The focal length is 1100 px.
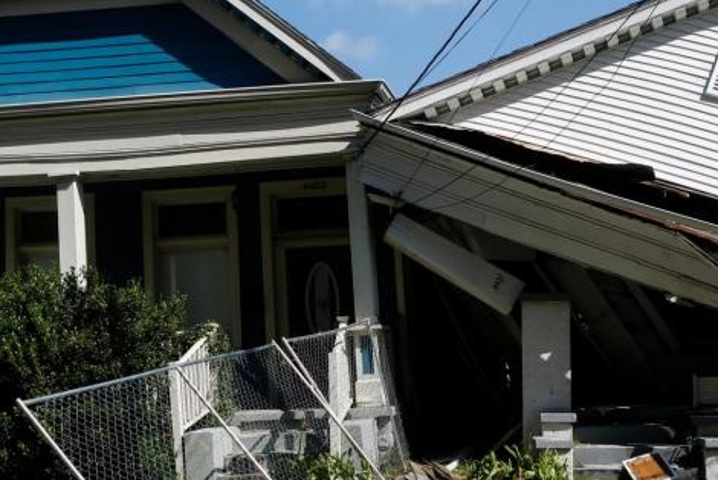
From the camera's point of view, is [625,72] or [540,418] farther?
[625,72]

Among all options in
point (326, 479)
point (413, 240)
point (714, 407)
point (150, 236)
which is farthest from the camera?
point (150, 236)

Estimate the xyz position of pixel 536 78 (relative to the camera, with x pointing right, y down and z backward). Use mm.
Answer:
(2292, -2070, -14066)

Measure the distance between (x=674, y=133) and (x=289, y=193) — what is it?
19.9ft

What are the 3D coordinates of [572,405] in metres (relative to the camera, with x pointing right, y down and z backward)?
(2.38, 1.85, -12.08)

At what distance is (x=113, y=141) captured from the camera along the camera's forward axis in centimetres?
1478

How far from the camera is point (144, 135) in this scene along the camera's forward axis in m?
14.7

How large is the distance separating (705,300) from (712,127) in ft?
10.2

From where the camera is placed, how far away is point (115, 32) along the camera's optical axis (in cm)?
1518

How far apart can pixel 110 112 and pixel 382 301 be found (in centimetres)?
437

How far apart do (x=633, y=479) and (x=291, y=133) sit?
248 inches

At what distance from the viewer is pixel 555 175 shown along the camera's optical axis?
12.4 m

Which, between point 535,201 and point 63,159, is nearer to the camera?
point 535,201

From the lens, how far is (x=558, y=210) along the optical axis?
11.7m

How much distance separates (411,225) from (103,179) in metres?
4.53

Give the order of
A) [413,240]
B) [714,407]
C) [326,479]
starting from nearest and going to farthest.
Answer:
[326,479], [714,407], [413,240]

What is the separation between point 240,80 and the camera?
48.3 feet

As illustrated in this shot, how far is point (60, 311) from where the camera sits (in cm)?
1180

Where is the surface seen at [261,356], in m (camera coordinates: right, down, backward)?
(-0.88, 1.07, -10.05)

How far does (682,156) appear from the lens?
13.3 metres

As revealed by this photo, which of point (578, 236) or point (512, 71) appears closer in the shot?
point (578, 236)

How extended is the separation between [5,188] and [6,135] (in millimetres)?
2559

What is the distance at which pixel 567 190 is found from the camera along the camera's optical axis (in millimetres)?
10949
